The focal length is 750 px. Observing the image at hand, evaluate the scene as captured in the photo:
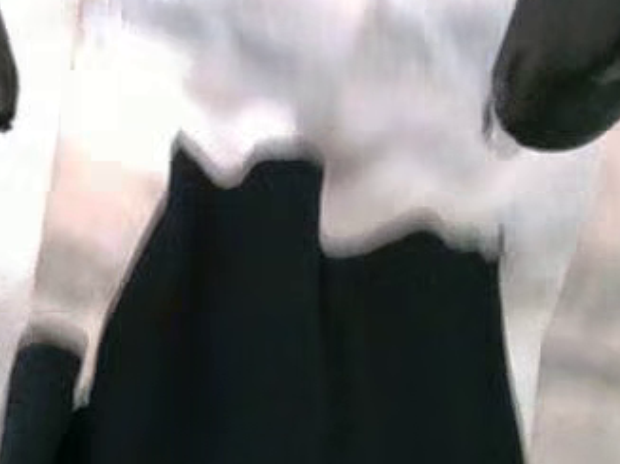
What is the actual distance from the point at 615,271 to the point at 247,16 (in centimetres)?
53.3

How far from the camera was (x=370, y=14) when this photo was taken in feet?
2.489

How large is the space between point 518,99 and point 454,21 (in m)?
0.706

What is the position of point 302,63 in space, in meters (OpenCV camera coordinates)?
(-0.009, -0.177, 0.783)

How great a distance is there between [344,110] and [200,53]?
0.546ft

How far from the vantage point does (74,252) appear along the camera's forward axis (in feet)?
2.959

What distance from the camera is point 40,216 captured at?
871 mm

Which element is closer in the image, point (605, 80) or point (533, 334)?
point (605, 80)

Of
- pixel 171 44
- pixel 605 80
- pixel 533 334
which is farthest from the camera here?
pixel 533 334

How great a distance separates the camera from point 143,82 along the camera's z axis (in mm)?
787

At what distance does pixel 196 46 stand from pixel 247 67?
5.8cm

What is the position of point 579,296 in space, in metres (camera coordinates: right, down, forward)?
(0.324, 0.076, 0.952)

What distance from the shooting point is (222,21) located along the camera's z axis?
2.479ft

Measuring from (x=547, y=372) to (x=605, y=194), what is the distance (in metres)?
0.266

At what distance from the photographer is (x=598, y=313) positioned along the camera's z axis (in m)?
0.966

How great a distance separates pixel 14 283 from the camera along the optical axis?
924mm

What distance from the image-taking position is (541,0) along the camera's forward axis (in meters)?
0.091

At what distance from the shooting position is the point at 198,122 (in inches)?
32.08

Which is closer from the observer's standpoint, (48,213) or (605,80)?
(605,80)

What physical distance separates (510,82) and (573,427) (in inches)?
41.86

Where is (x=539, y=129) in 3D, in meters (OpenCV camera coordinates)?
(0.029, -0.013, 0.098)

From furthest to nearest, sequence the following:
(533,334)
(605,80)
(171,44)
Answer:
(533,334)
(171,44)
(605,80)
